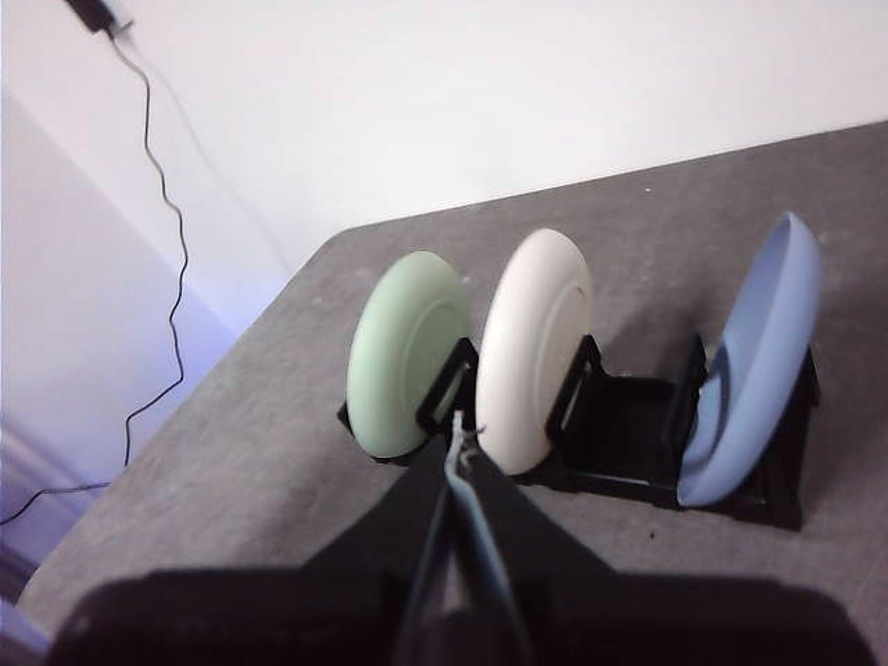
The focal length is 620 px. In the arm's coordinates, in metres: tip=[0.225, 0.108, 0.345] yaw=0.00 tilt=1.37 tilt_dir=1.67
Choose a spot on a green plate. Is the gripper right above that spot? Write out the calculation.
Green plate: pixel (414, 318)
Going straight down, the gripper lands: below the image
Error right in the image ≈ -0.110 m
Error up in the image ≈ 0.354 m
Image right, in the arm's axes = (cos(yaw), sin(yaw)) = (cos(0.00), sin(0.00)) = (1.000, 0.000)
Image up, in the arm's axes = (-sin(yaw), cos(yaw)) = (0.000, 1.000)
Move = error right × image right + error up × image up = -0.110 × (1.000, 0.000) + 0.354 × (0.000, 1.000) = (-0.110, 0.354) m
Target = tip + move = (0.225, 0.108) + (-0.110, 0.354) = (0.115, 0.462) m
Length of the move = √((-0.110)² + 0.354²) = 0.371 m
Lined up (within 0.02 m)? 0.371 ≥ 0.02, so no
